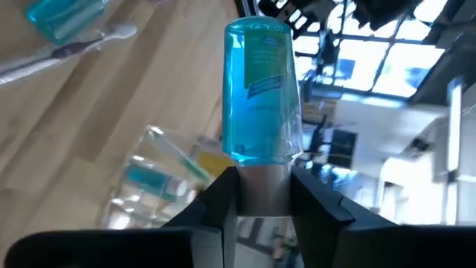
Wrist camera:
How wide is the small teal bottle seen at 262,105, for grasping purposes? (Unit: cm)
Around 2.9 centimetres, I'd say.

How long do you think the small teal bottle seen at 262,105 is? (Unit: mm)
About 59 millimetres, I think.

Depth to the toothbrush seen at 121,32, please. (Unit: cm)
Looks like 30.4 centimetres.

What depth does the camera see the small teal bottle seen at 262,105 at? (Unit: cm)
Depth: 8.8 centimetres.

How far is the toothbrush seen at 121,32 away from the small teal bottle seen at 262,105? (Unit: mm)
Just about 294 millimetres.

